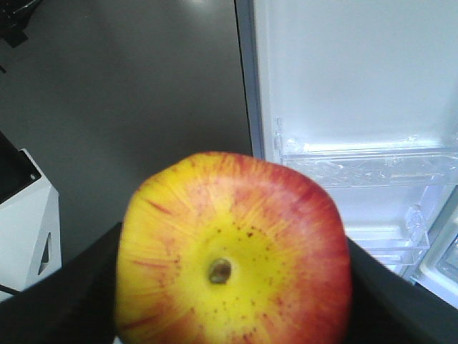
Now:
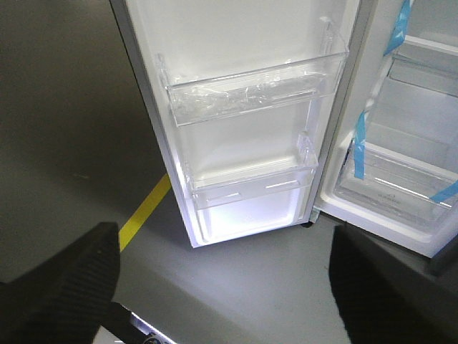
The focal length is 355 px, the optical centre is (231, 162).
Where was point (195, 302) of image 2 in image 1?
out of view
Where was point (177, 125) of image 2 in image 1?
hidden
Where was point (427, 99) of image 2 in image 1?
out of view
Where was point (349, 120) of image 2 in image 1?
out of view
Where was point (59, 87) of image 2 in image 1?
[168, 105]
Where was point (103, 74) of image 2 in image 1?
[208, 97]
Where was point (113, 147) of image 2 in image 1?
hidden
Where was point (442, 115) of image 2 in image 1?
out of view
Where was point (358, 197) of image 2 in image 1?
out of view
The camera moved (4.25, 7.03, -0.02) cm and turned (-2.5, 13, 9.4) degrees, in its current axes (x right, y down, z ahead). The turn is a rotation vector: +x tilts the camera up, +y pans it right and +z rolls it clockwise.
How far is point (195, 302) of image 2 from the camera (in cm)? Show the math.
Match in image 1: out of view, so can't triangulate
Estimated depth ~ 106.0 cm
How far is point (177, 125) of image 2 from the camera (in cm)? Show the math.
Match in image 1: hidden, so can't triangulate
Estimated depth ~ 55.0 cm
